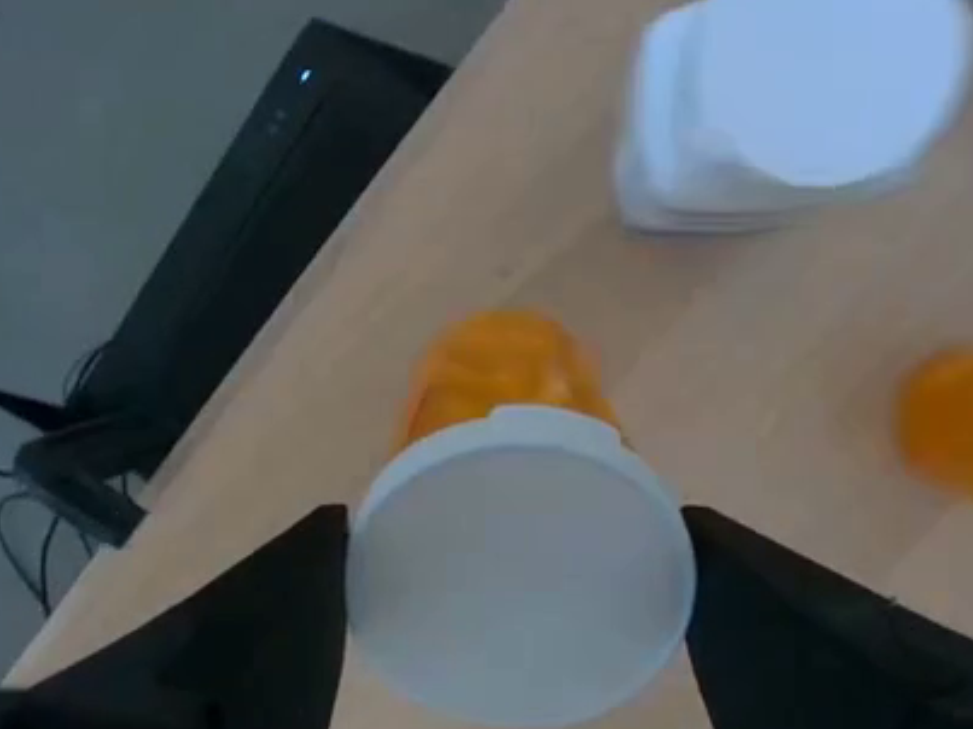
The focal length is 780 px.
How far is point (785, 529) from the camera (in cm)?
20.2
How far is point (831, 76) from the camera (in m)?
0.109
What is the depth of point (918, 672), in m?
0.063
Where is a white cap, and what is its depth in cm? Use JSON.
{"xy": [520, 578], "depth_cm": 9.5}
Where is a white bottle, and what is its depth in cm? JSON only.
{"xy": [797, 80], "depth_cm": 11.0}
